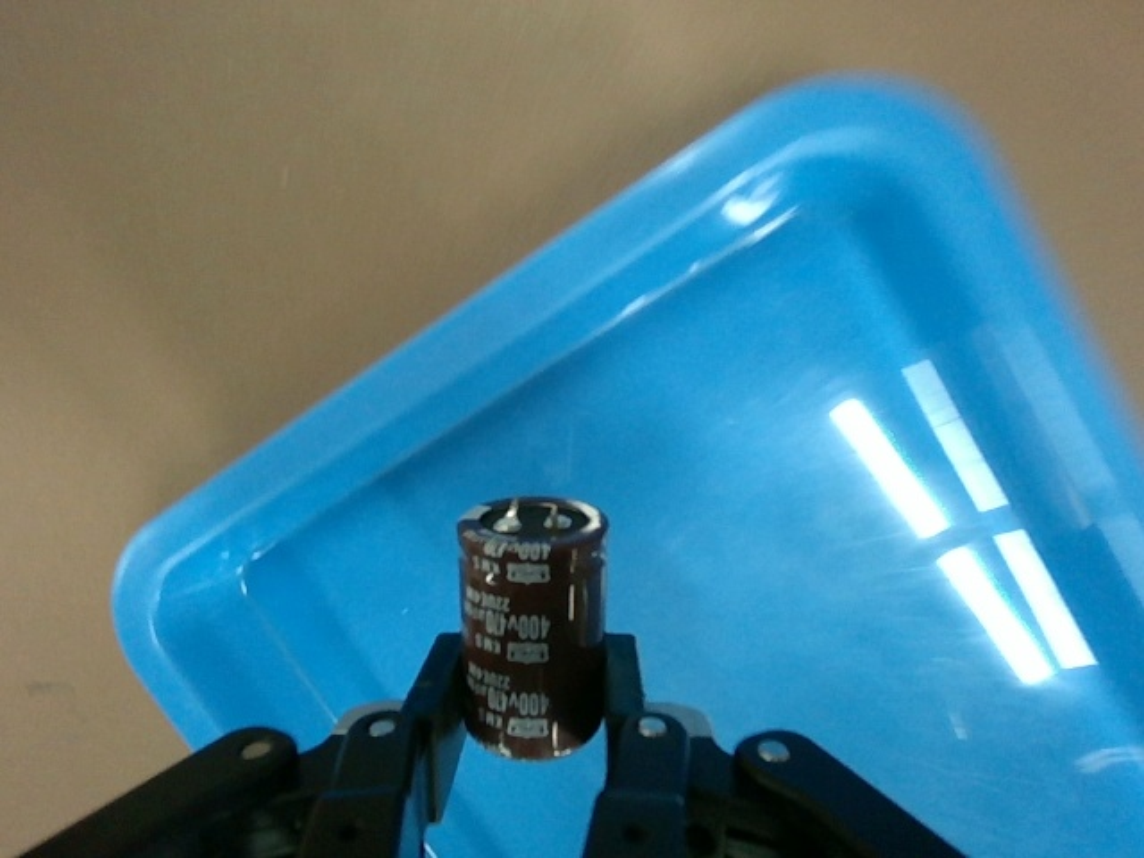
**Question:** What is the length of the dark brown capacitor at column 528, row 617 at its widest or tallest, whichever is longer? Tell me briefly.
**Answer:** It's 0.050 m long.

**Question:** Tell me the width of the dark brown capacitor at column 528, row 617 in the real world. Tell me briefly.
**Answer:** About 0.027 m, judging by the image.

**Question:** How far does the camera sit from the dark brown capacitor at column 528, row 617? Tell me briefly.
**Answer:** 0.124 m, roughly.

